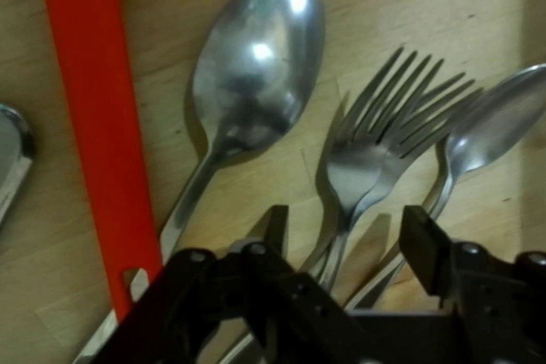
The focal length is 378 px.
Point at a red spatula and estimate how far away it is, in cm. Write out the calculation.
Pixel: (101, 129)
Edges: (81, 161), (142, 148)
Apparent size = sqrt((142 - 81)^2 + (161 - 148)^2) = 62 px
Physical size ≈ 2.0 cm
Depth = focal length * physical size / apparent size = 378 * 2.0 / 62 = 12.2 cm
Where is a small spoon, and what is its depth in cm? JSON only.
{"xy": [504, 118], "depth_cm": 15.9}
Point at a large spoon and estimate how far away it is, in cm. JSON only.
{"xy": [257, 78], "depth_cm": 12.9}
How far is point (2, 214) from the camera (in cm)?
13.0
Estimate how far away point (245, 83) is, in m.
0.129
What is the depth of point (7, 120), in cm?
11.8
